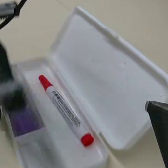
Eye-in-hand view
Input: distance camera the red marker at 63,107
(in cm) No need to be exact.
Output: 26
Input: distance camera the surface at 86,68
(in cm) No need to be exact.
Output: 27
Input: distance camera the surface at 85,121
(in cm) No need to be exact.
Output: 25
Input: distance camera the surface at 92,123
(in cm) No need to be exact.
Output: 24
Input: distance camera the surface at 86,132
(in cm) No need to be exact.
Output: 24
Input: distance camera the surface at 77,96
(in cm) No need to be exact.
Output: 27
